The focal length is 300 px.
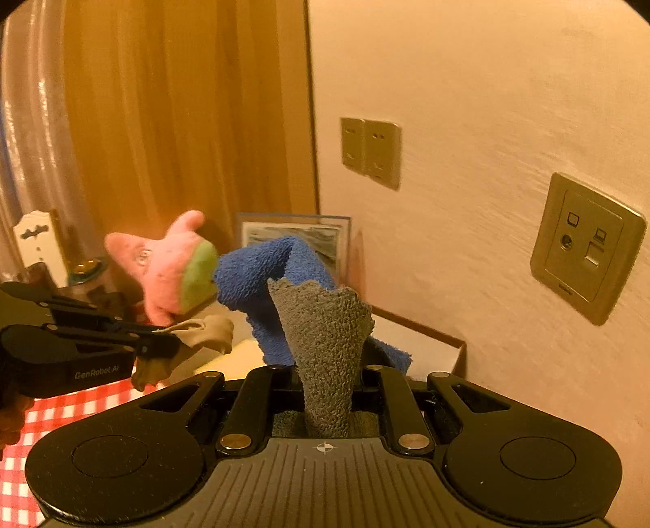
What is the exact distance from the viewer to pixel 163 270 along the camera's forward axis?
491mm

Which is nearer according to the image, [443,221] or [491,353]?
[491,353]

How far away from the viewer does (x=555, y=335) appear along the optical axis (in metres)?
0.197

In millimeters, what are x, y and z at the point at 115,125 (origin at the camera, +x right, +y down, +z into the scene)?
(-394, -295, 415)

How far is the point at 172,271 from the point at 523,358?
21.08 inches

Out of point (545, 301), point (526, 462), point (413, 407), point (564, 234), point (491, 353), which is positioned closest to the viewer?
point (526, 462)

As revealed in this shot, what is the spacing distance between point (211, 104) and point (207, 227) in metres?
0.258

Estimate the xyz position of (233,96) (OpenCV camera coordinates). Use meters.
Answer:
(-0.173, -0.355, 0.484)

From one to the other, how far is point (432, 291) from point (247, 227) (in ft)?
1.126

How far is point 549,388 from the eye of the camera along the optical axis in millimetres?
207

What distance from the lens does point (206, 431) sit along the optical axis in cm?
6.7

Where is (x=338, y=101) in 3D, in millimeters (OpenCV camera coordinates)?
(24, -312, 460)

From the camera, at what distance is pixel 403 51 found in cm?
27.3

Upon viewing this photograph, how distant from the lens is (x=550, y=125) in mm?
155

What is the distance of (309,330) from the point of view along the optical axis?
0.090 meters

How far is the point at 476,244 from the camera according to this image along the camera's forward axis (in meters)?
0.274

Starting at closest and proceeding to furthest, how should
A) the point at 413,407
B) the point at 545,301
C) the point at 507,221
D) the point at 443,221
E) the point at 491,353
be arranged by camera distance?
the point at 413,407 < the point at 545,301 < the point at 507,221 < the point at 491,353 < the point at 443,221

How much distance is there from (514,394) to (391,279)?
0.259 m

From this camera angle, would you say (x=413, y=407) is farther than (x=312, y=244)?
No

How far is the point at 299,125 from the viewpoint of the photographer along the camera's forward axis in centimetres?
56.6

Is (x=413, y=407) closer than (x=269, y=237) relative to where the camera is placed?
Yes

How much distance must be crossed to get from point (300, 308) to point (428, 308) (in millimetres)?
324

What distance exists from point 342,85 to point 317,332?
48.4 centimetres
